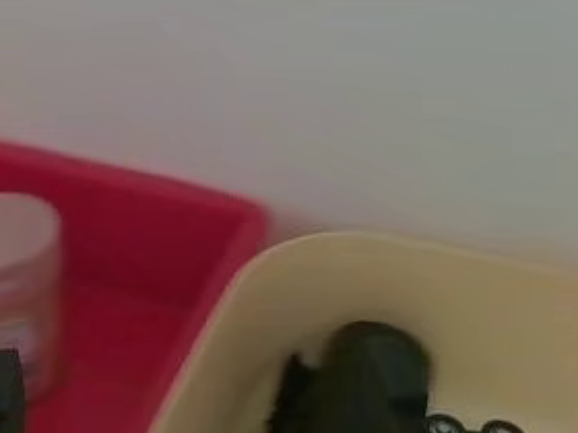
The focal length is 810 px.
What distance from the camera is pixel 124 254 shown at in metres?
0.388

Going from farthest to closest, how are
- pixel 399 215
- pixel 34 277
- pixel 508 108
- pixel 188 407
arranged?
pixel 399 215
pixel 508 108
pixel 34 277
pixel 188 407

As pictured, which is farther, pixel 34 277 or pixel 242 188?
pixel 242 188

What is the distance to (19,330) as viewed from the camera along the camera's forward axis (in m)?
0.313

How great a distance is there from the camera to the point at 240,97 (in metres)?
0.356

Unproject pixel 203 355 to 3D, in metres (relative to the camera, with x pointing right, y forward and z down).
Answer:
(-0.030, 0.279, 0.048)

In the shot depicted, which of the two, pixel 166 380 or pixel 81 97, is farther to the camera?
pixel 81 97

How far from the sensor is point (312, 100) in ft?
1.144

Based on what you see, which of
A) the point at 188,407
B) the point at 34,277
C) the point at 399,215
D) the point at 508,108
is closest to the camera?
the point at 188,407

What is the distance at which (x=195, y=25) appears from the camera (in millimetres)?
342

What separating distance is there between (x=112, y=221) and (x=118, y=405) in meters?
0.087

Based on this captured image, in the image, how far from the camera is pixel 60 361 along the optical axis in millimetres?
347

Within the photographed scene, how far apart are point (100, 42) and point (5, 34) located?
0.049 m

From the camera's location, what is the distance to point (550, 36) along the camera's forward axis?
0.310 m

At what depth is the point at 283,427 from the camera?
331 millimetres

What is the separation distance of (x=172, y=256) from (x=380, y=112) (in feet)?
0.385

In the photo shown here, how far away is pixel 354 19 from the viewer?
0.325 meters

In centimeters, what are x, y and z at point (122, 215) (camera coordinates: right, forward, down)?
(-7.9, 37.7, -0.1)

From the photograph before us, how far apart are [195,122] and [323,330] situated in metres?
0.109

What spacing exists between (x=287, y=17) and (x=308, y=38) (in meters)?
0.012

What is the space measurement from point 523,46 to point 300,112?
3.62 inches

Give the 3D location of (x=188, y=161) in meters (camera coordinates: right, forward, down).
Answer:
(-0.048, 0.380, -0.026)

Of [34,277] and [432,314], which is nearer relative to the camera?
[34,277]
